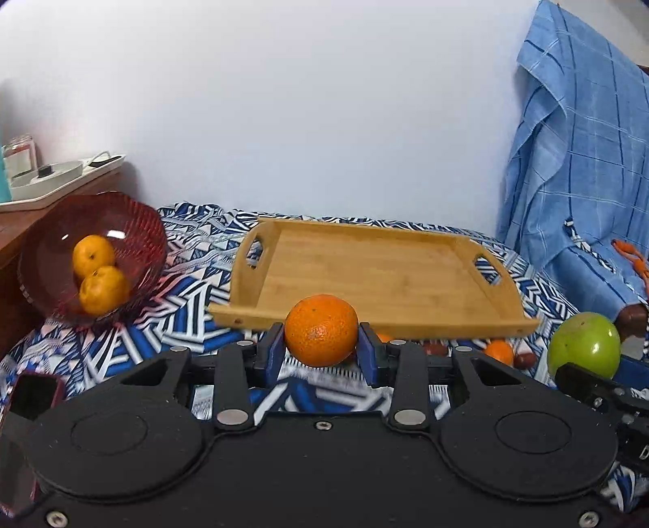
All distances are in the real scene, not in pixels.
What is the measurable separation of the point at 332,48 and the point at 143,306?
1.883 ft

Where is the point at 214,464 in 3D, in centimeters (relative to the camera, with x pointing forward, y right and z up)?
(4.5, -2.1, -4.0)

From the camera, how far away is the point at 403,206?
69.6cm

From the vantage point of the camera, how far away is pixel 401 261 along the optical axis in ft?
1.451

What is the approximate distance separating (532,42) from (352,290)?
0.718 meters

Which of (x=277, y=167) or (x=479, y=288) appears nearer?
(x=479, y=288)

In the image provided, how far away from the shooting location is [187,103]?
540mm

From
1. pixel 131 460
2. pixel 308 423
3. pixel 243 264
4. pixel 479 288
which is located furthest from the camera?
pixel 479 288

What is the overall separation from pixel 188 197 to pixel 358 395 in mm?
586

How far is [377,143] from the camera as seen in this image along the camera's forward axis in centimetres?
62.1

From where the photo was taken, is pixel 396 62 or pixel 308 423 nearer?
pixel 308 423

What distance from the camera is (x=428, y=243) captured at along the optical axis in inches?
20.03

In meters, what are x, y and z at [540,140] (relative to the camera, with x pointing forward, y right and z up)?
(0.539, 0.512, 0.273)

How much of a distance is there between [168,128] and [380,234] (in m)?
0.501

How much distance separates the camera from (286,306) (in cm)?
32.6

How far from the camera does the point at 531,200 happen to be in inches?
23.14

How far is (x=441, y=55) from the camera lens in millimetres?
525

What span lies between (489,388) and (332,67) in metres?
0.630

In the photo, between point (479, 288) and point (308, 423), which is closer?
point (308, 423)

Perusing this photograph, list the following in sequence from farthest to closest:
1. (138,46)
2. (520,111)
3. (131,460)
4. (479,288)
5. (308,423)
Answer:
(520,111) > (138,46) > (479,288) > (308,423) > (131,460)

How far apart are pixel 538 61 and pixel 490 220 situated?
44.8 cm

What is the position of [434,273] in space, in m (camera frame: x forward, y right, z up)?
(0.415, 0.160, -0.025)

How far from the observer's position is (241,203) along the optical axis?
661 mm
